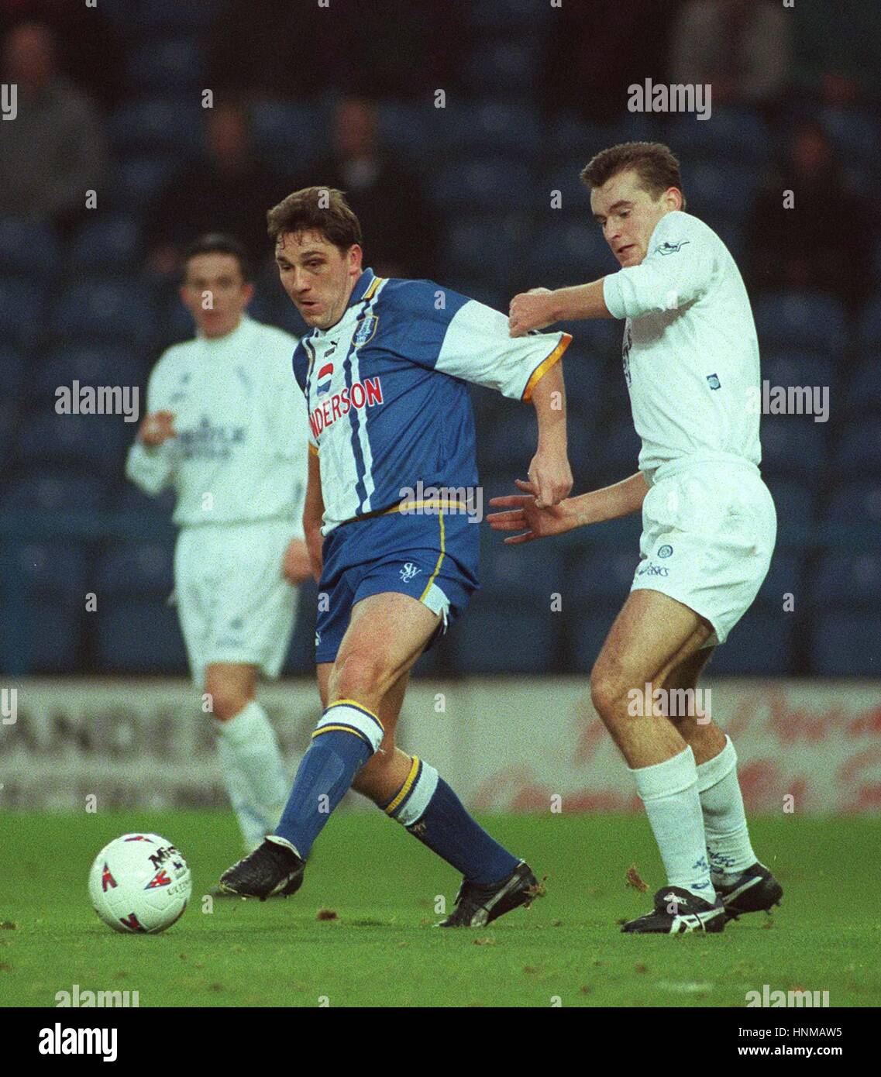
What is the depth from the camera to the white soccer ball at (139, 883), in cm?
505.1
